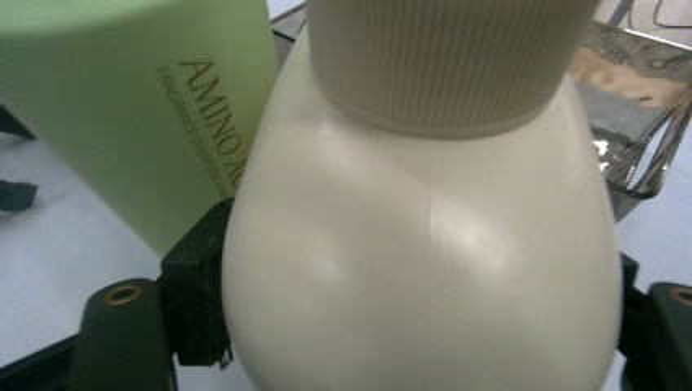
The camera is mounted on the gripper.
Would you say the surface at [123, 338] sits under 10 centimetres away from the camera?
Yes.

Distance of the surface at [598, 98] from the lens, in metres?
I'd estimate 0.284 metres.

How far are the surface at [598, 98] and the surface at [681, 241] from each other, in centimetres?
Just about 12.1 centimetres.

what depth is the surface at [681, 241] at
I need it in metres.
Somewhere near 0.234 metres.

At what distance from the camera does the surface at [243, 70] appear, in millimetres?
The camera is 95 millimetres from the surface at [243, 70].

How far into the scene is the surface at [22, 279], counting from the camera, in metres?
It's roughly 0.232 metres from the lens.

